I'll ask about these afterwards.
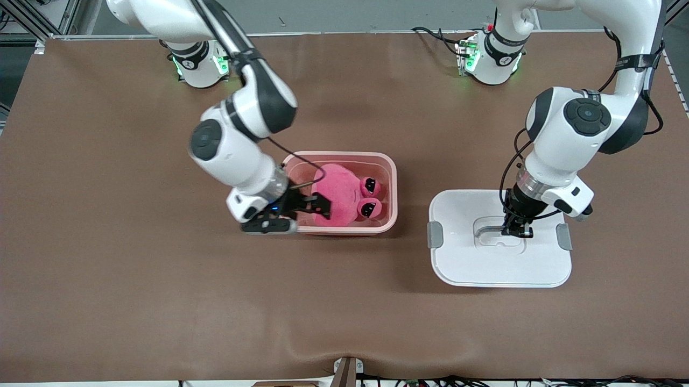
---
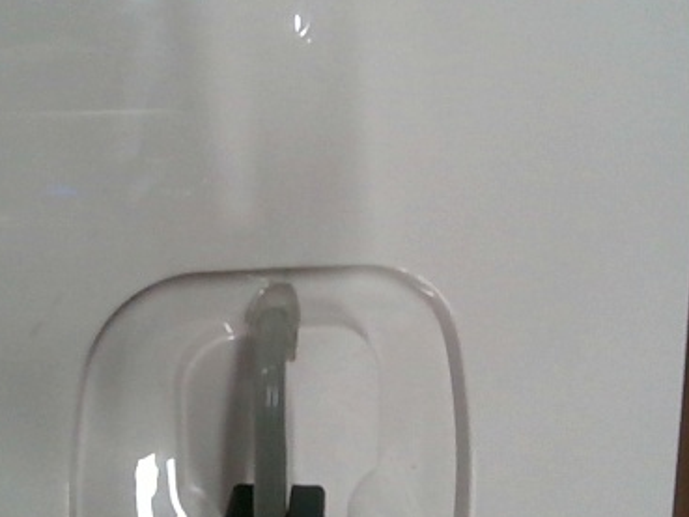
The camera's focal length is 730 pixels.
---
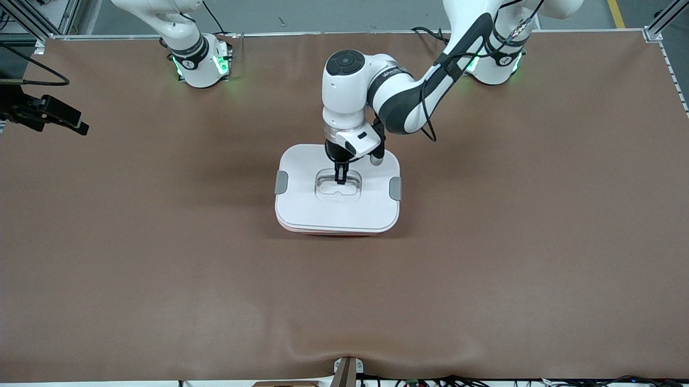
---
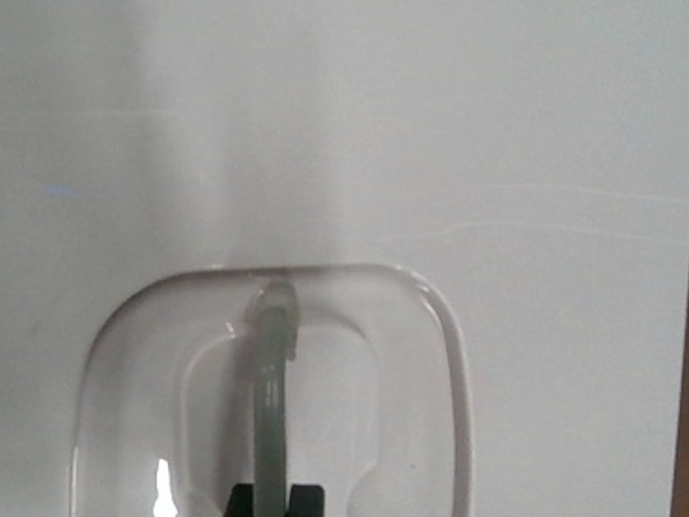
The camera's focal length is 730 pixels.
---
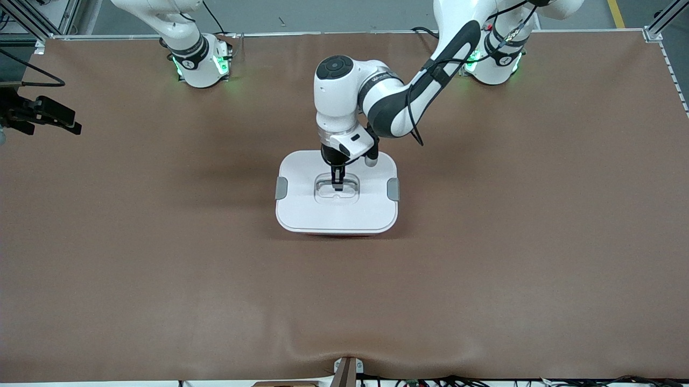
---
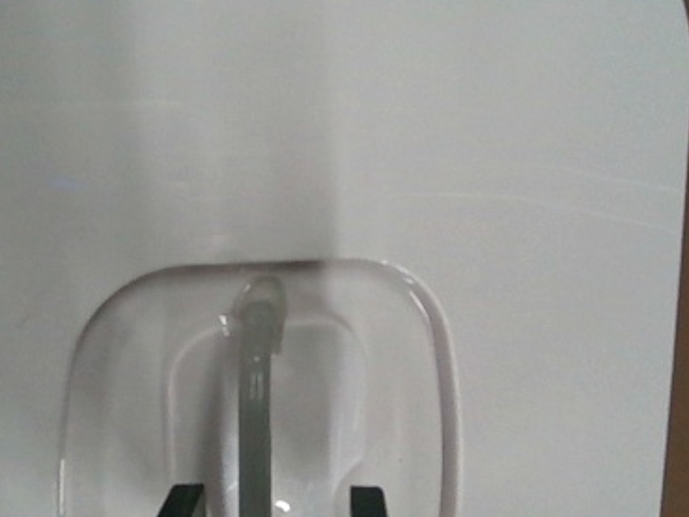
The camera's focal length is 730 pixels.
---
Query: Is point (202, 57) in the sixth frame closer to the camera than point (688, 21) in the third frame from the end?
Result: Yes
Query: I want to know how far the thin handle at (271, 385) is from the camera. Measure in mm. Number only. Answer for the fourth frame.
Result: 162
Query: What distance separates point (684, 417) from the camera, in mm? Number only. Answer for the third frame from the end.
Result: 418
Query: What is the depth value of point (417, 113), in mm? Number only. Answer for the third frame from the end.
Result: 178
